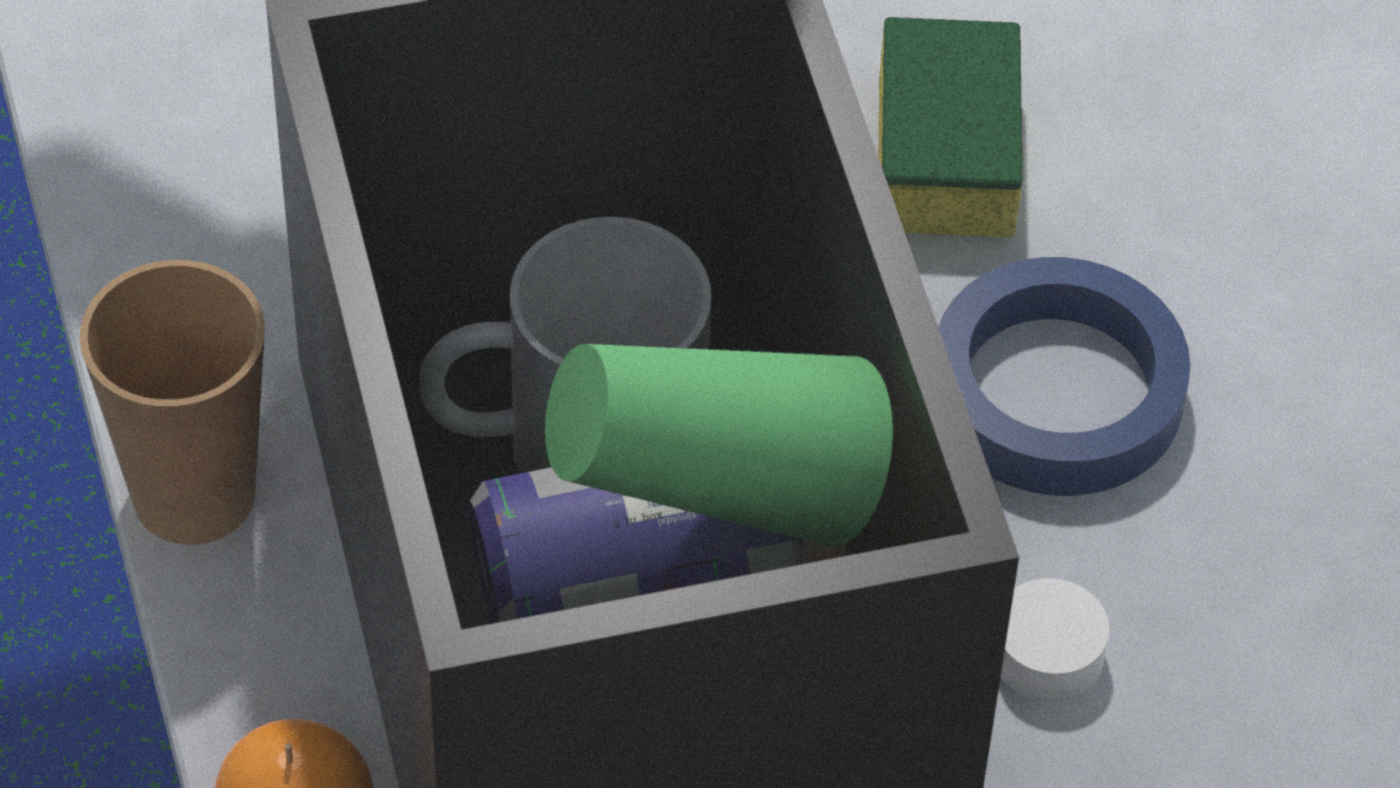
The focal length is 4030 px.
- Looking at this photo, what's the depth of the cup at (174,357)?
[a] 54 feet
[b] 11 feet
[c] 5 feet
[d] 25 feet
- c
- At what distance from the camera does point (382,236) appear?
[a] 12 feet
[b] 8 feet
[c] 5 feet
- c
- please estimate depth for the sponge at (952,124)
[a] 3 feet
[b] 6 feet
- b
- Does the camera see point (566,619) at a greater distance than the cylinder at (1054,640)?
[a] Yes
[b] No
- b
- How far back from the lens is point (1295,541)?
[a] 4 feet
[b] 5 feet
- b
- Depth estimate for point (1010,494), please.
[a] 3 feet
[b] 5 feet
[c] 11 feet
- b
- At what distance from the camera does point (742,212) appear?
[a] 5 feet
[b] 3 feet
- a
